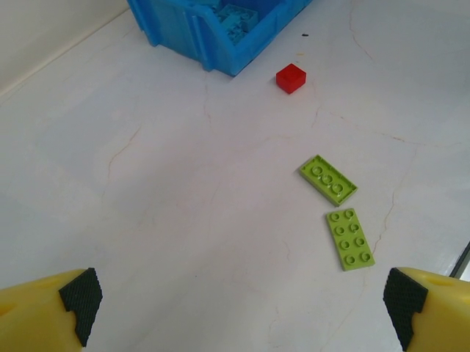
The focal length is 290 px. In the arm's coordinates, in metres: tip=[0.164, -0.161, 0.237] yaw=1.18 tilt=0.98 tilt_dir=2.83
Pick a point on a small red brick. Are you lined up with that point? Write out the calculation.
Small red brick: at (291, 78)
Where the gripper would land if lowered vertically: (269, 323)
Gap right in the picture: about 0.053 m
Gap up in the picture: about 0.312 m
Picture right, in the arm's axes = (cos(yaw), sin(yaw)) = (cos(1.18), sin(1.18)) = (0.381, 0.925)
Picture up, in the arm's axes = (-sin(yaw), cos(yaw)) = (-0.925, 0.381)
Move = gap right * picture right + gap up * picture up = 0.053 * (0.381, 0.925) + 0.312 * (-0.925, 0.381) = (-0.268, 0.168) m
Goal = tip + move = (0.164, -0.161) + (-0.268, 0.168) = (-0.104, 0.007) m
Length of the move = sqrt((-0.268)^2 + 0.168^2) = 0.316 m
Lined up (within 0.02 m)? 0.316 >= 0.02, so no
